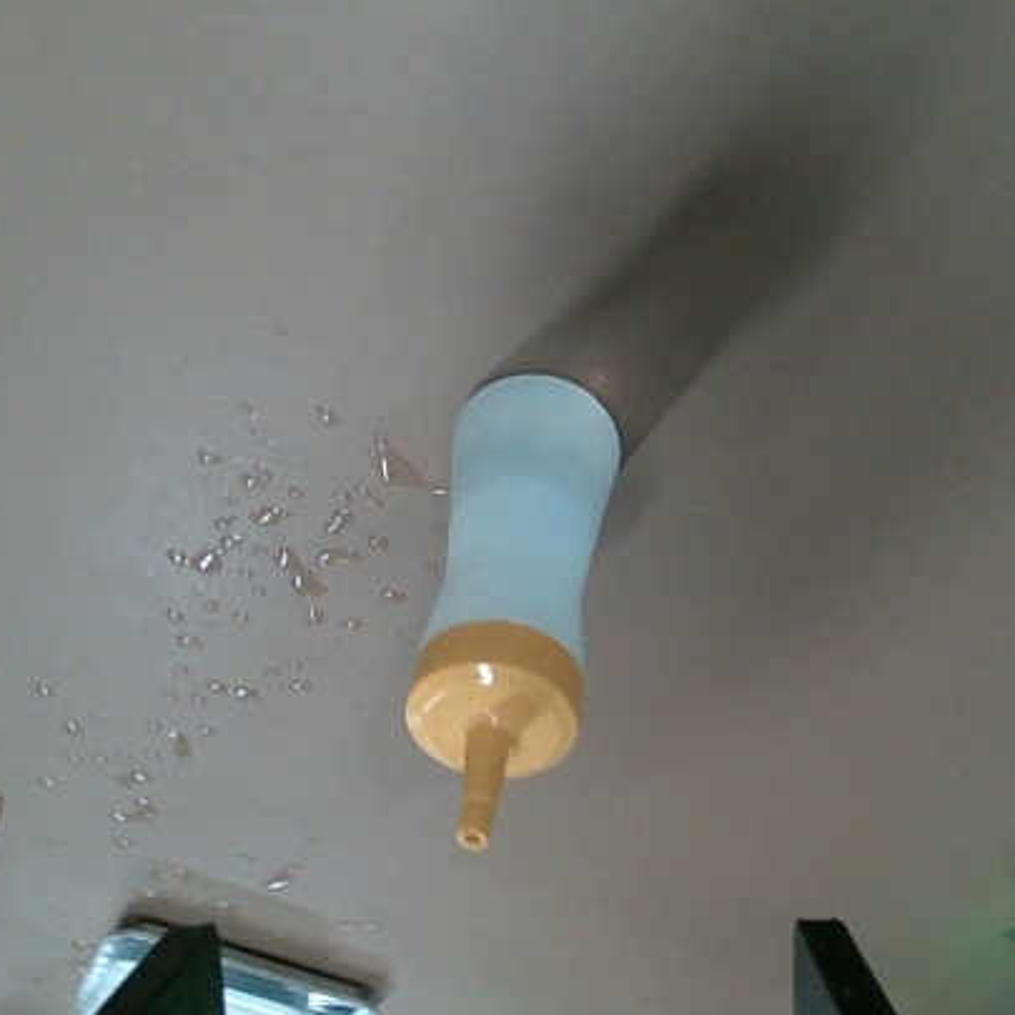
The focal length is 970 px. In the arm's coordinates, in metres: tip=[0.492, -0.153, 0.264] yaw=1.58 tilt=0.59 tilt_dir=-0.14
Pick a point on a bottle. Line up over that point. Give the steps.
Bottle: pixel (517, 577)
Spot straight below the gripper: (609, 287)
Offset right in the picture ≈ -0.021 m
Offset up in the picture ≈ -0.049 m
Picture right, in the arm's axes = (cos(yaw), sin(yaw)) = (cos(1.58), sin(1.58)) = (-0.009, 1.000)
Picture up, in the arm's axes = (-sin(yaw), cos(yaw)) = (-1.000, -0.009)
Move = offset right · picture right + offset up · picture up = -0.021 · (-0.009, 1.000) + (-0.049) · (-1.000, -0.009) = (0.049, -0.021) m
Target = tip + move = (0.492, -0.153) + (0.049, -0.021) = (0.541, -0.174) m
Length of the move = √(0.049² + (-0.021)²) = 0.053 m
Lined up to begin with (within 0.02 m)? 0.053 ≥ 0.02, so no
